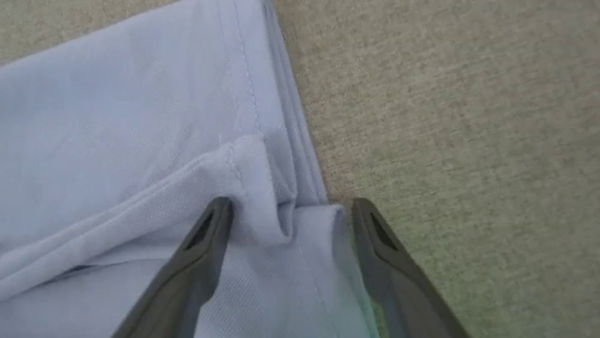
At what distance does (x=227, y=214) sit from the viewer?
0.099 m

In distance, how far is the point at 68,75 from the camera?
126 mm

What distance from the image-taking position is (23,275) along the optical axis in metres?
0.117

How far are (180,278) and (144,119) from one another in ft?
0.245

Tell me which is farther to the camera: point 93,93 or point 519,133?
point 93,93

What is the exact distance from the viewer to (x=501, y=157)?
0.343 ft

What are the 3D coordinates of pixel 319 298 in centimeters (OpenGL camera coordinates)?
(0.6, -4.2, -10.3)

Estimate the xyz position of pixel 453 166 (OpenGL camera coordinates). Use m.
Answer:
(0.051, 0.001, -0.106)

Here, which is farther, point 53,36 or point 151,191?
point 53,36

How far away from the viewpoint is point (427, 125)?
109 millimetres

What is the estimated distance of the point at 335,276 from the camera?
3.99 inches

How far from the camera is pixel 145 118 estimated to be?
12.3cm

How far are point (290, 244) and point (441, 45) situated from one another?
89mm

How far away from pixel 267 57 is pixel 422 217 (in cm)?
7.7

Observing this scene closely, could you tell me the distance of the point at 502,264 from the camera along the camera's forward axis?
0.330ft

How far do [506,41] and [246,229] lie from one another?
0.112 meters

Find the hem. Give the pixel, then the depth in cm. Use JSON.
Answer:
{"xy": [250, 65], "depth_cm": 11.5}

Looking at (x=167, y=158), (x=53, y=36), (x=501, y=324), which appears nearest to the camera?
(x=501, y=324)
